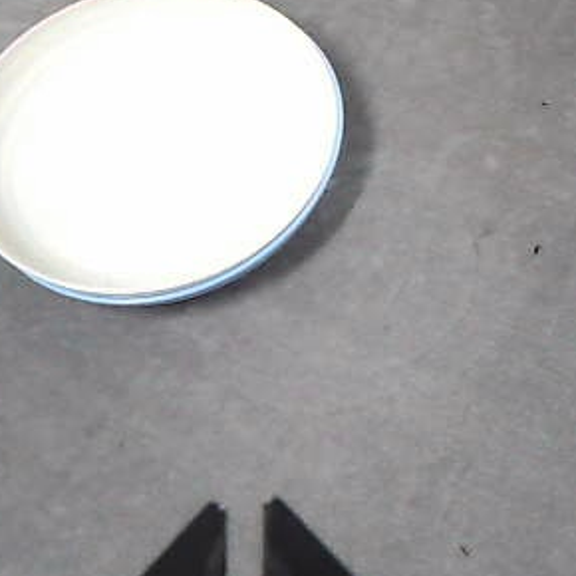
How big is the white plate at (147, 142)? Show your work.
Physical span ≈ 19.6 cm
Edges: (20, 269), (277, 12)
Span in pixels = √((277 − 20)² + (269 − 12)²) = 363 px
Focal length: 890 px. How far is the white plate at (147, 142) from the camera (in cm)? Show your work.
Distance = focal length × physical span ÷ span in pixels = 890 × 19.6 ÷ 363 = 48.1 cm
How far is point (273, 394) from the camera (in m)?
0.418
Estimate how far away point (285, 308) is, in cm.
43.8
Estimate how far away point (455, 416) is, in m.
0.396
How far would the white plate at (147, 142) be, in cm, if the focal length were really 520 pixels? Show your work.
Distance = focal length × physical span ÷ span in pixels = 520 × 19.6 ÷ 363 = 28.1 cm
